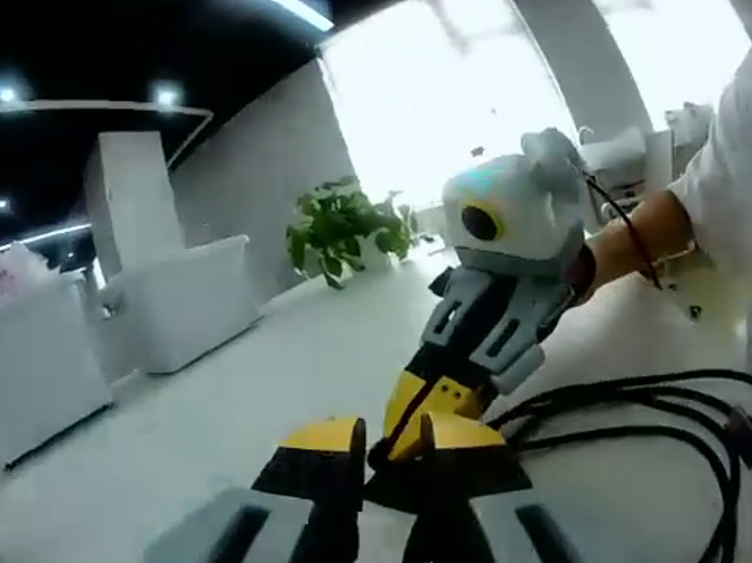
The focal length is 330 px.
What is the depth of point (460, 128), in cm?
233.5
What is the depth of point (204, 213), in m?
3.536
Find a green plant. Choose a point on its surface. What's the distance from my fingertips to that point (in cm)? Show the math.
Where the fingertips would meet: at (387, 381), depth ≈ 12.4 cm
Green plant: at (340, 212), depth ≈ 97.7 cm
Ahead = object depth - fingertip depth = 97.7 - 12.4 = 85.3 cm
Right of the fingertips ≈ -16.0 cm
Down from the fingertips ≈ -18.2 cm
Straight-line distance = sqrt(ahead^2 + right^2 + down^2) = sqrt(85.3^2 + (-16.0)^2 + (-18.2)^2) = 88.7 cm
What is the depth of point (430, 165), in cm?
247.9
